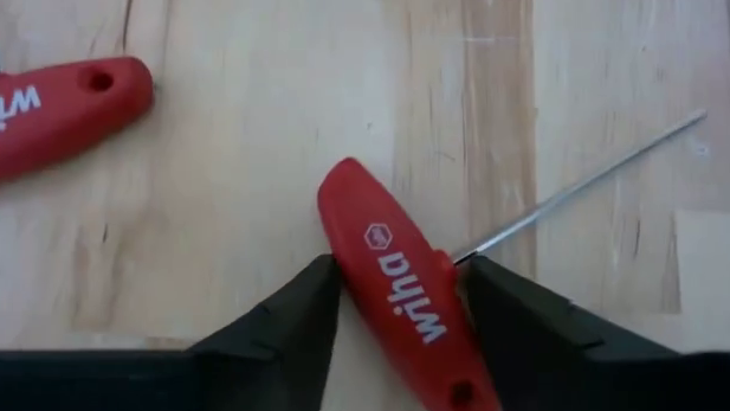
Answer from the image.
camera distance the surface at (602, 110) minus the surface at (271, 316): 4.9 cm
the surface at (419, 277) distance from viewpoint: 9.0 cm
depth at the surface at (556, 238): 10.9 cm
the surface at (58, 315) distance to camera: 9.8 cm
